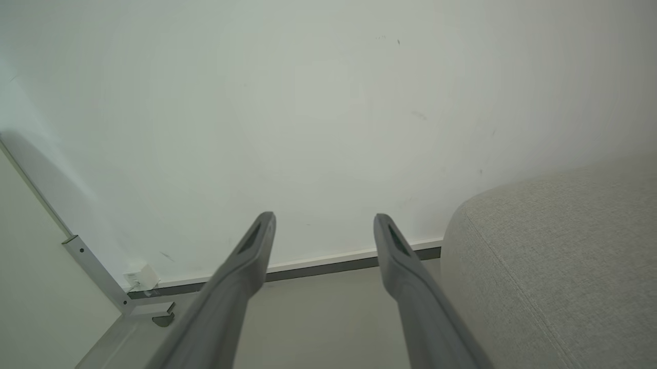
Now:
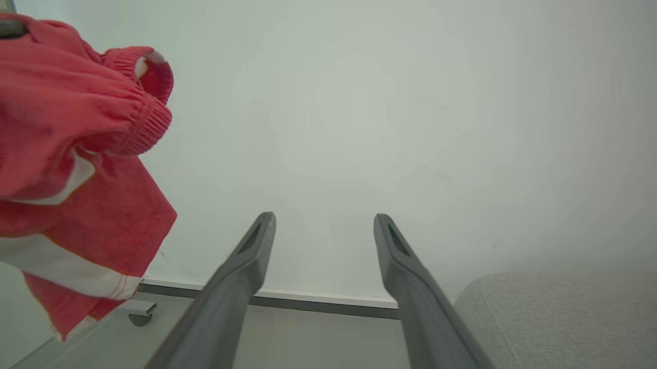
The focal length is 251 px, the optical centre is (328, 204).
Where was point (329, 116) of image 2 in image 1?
[288, 77]
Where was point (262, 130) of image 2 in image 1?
[224, 109]
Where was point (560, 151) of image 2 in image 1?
[527, 59]
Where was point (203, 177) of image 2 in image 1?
[181, 171]
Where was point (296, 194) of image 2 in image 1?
[276, 166]
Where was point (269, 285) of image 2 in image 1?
[276, 261]
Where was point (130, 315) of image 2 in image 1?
[153, 319]
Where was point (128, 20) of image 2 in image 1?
[60, 29]
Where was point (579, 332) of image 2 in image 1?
[561, 225]
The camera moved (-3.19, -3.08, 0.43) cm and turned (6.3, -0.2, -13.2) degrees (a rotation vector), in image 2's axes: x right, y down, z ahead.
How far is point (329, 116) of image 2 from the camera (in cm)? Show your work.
In image 1: (288, 77)
Lens distortion: small
With the camera's turn undone = (288, 77) rotated by (-6.3, 0.2, 13.2) degrees = (316, 105)
Disparity in x = 316 - 329 = -13 px
Pixels from centre = 316 - 328 = -12 px
Depth = (focal length · move right - pixels from centre · move ahead) / disparity = (251 · (-3.19) - (-12) · 0.43) / (-13) = (-800.69 - (-5.16)) / (-13) = -795.53 / (-13) = 61.2 cm
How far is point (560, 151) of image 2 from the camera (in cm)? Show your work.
In image 1: (527, 59)
Lens distortion: too large to triangulate
Depth by eye ≈ 52.7 cm
